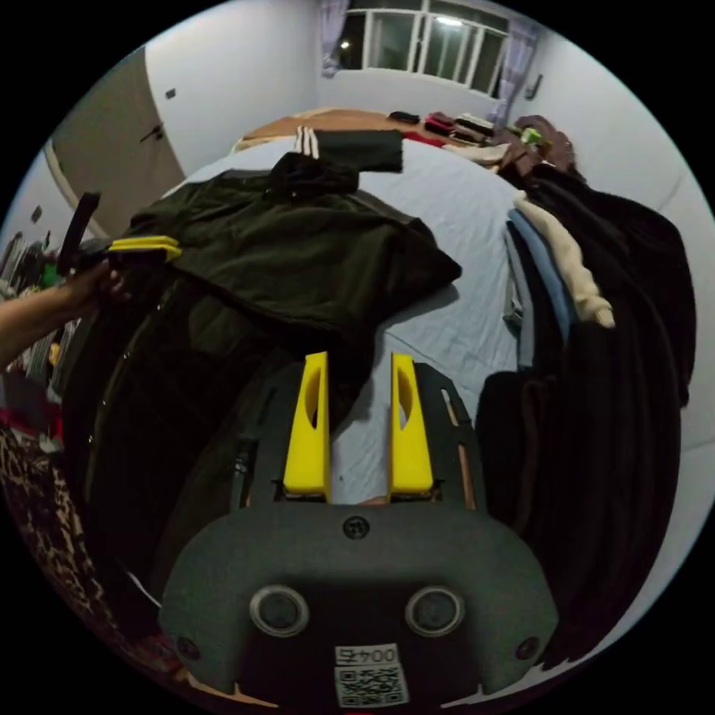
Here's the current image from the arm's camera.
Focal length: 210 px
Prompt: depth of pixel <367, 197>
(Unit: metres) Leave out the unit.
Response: 0.303

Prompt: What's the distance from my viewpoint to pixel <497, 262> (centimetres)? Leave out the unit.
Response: 28.5

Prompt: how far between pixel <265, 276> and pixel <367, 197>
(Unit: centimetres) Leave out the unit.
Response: 22.3

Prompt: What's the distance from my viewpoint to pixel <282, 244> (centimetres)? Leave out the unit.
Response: 25.6

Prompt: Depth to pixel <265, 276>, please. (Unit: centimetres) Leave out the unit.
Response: 23.8

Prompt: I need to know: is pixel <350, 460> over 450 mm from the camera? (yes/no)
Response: No.

